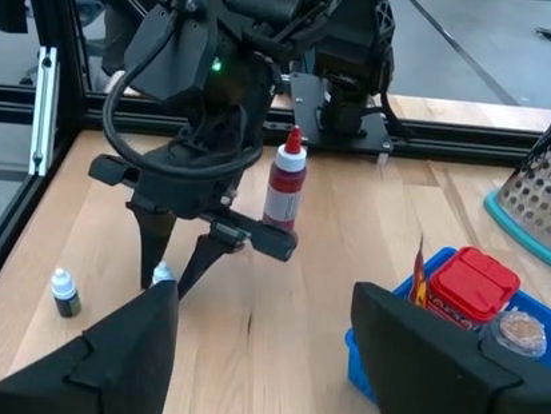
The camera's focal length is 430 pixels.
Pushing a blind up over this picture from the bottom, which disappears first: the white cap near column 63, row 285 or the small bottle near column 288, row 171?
the white cap
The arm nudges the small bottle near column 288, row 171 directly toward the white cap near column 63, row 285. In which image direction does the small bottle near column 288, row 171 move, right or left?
left
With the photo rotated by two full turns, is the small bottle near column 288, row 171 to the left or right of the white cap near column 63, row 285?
right
